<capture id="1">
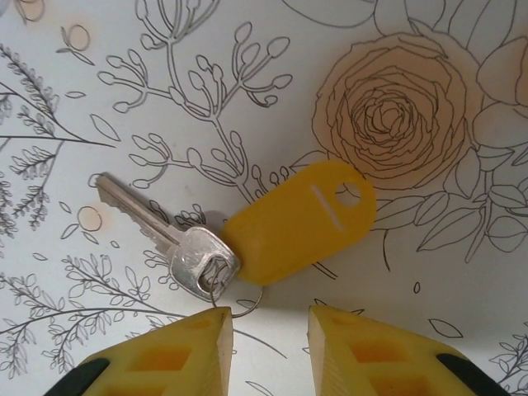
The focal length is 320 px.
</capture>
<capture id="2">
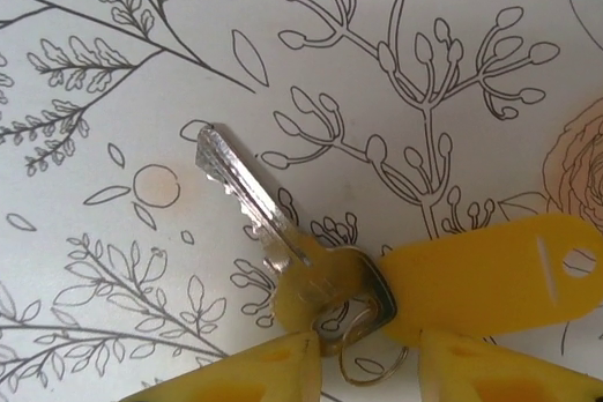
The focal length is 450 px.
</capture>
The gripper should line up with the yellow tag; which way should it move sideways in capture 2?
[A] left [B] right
B
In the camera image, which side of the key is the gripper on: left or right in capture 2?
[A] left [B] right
B
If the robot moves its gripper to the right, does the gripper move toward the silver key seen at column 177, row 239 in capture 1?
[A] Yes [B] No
B
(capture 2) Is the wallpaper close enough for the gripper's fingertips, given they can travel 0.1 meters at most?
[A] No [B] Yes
B
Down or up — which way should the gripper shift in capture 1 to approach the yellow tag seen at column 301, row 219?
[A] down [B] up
B
